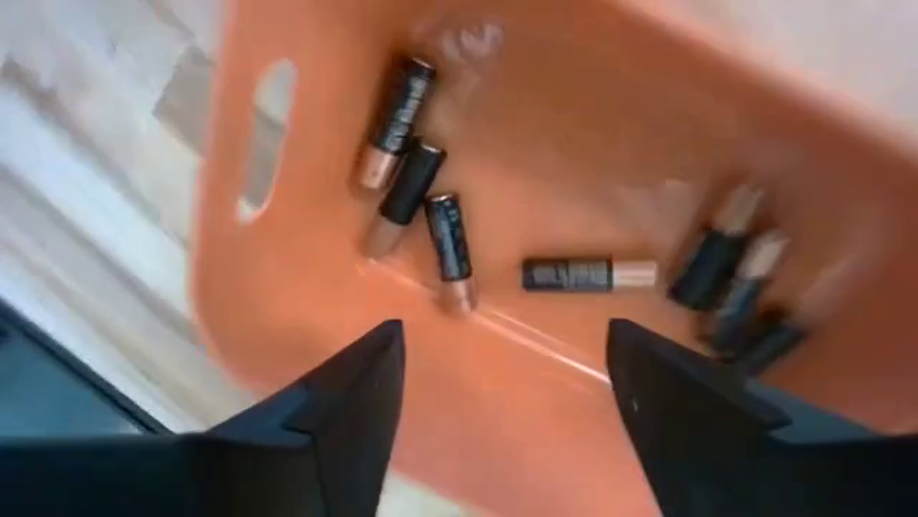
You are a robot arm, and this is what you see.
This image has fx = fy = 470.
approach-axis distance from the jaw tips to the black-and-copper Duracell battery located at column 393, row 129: 7.1 cm
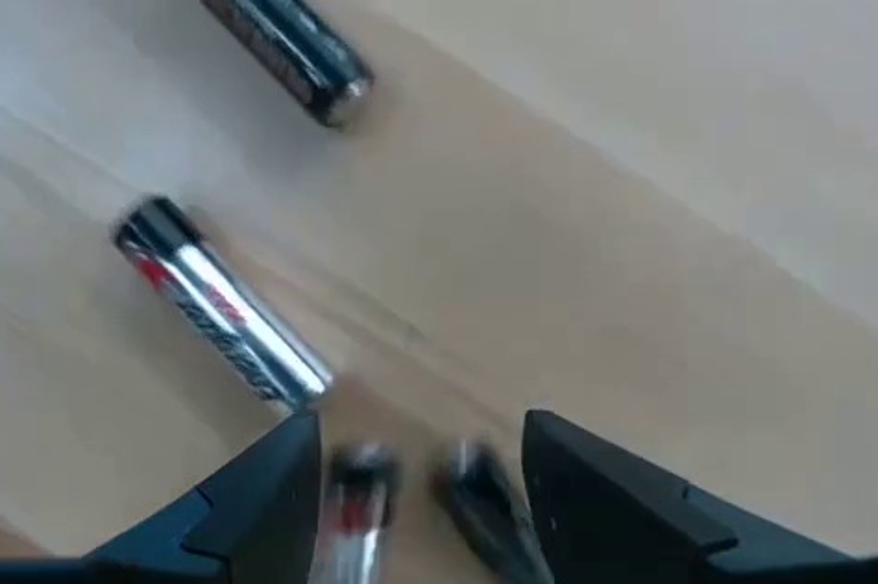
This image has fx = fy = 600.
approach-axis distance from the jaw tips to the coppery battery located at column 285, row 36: 2.5 cm
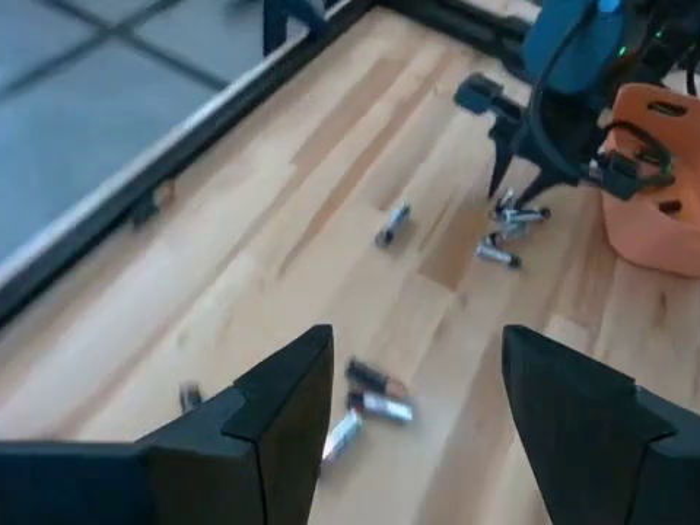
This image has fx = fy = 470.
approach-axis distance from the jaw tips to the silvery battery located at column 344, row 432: 17.7 cm
